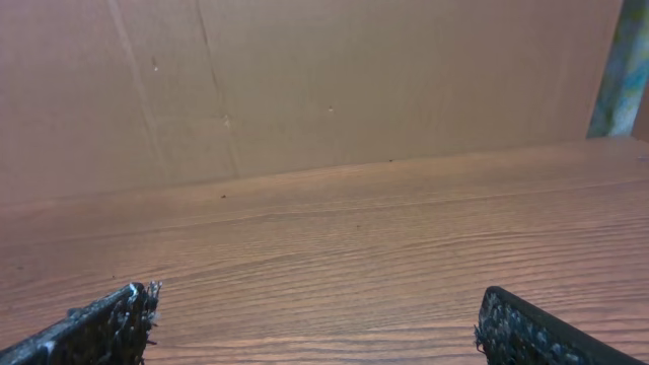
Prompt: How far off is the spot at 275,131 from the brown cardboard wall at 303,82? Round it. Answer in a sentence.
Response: The distance is about 10 cm.

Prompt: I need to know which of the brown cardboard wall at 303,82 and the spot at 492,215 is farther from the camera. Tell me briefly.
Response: The brown cardboard wall at 303,82, by depth.

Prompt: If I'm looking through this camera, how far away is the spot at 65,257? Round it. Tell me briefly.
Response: 47 cm or so.

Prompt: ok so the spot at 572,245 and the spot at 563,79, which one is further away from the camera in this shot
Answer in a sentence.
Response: It's the spot at 563,79.

